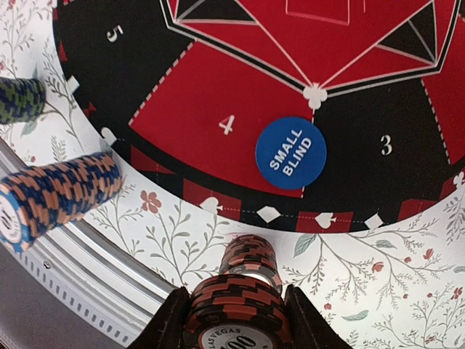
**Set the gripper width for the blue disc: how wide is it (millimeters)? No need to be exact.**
About 48 mm

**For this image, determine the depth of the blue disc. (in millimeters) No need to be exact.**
About 158 mm

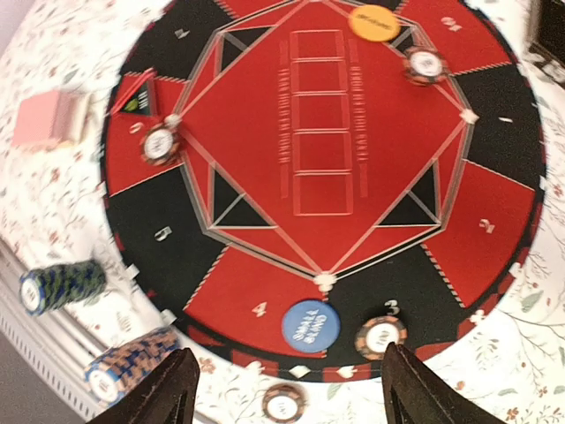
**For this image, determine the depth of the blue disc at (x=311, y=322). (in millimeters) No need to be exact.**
About 243 mm

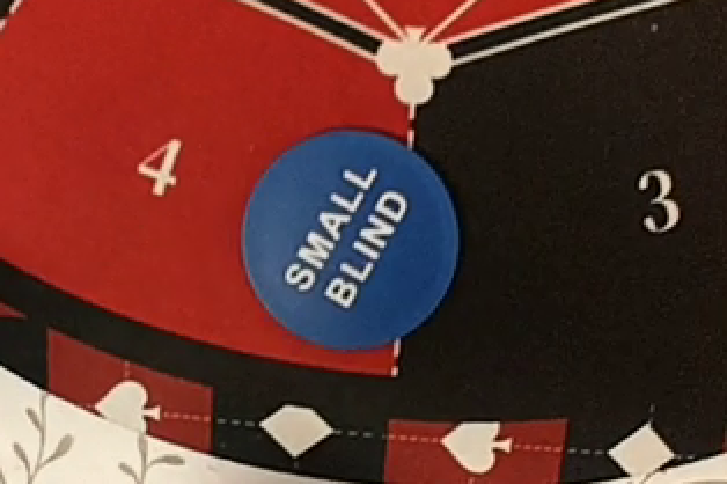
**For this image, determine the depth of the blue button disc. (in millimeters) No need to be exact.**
About 171 mm

